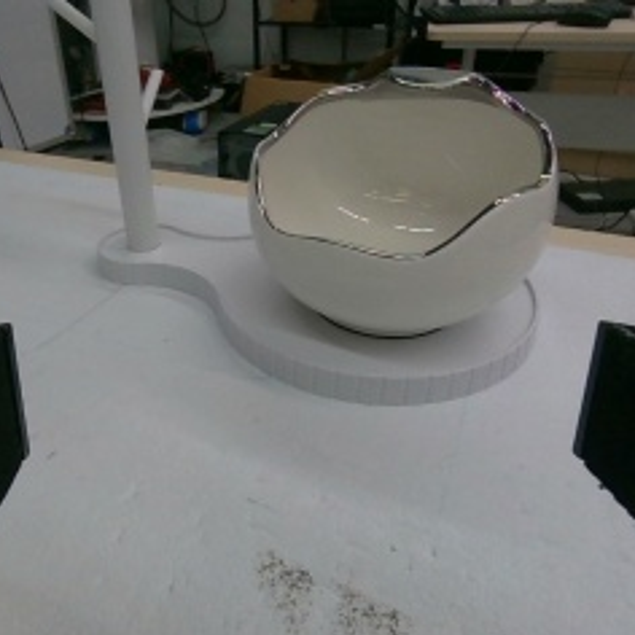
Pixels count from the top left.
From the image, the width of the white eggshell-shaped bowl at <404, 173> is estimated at 12.5 centimeters.
